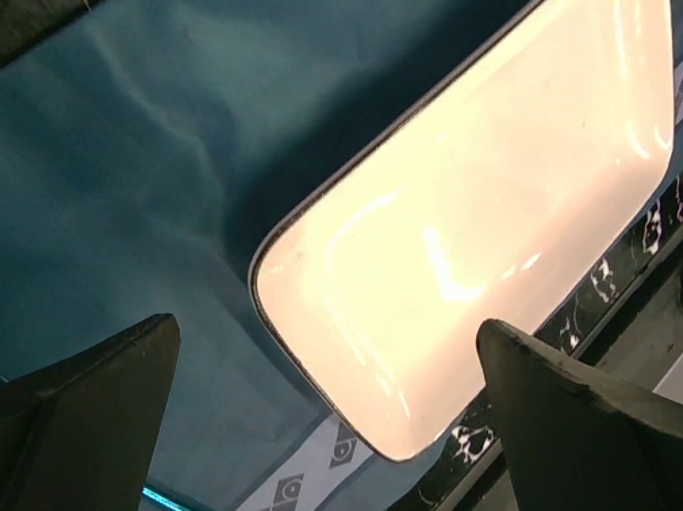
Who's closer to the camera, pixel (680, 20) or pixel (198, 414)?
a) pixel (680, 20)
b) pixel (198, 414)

b

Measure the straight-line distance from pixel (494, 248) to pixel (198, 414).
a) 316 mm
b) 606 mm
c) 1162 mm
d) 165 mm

d

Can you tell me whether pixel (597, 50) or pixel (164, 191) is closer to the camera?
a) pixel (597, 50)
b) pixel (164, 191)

b

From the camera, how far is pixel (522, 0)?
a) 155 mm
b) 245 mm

b

